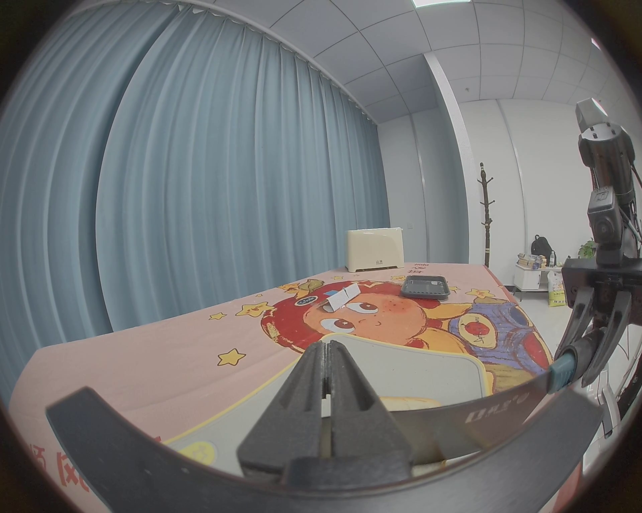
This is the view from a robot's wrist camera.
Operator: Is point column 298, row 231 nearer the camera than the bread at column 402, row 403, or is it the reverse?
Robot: The bread at column 402, row 403, by the look of it.
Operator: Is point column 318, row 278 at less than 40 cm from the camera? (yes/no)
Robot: no
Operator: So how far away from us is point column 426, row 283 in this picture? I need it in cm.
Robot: Close to 38.6 cm.
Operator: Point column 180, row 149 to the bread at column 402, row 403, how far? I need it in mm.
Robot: Estimated: 1138 mm.
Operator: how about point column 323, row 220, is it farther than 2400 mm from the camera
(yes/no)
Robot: no
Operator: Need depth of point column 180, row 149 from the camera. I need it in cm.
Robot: Point column 180, row 149 sits about 63.8 cm away.
